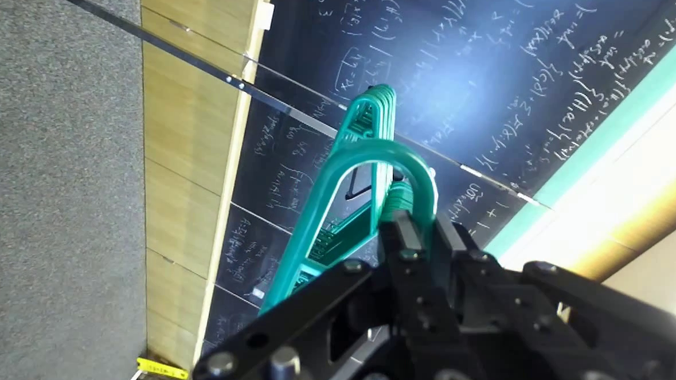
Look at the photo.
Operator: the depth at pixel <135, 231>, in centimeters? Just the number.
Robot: 414.2
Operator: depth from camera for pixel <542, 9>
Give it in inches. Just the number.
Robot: 68.9
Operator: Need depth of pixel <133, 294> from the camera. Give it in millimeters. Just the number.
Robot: 4880
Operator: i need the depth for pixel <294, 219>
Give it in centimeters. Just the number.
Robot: 335.2
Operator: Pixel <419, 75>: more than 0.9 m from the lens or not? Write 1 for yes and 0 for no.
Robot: 1
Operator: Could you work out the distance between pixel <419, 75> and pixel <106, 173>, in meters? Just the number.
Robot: 2.407
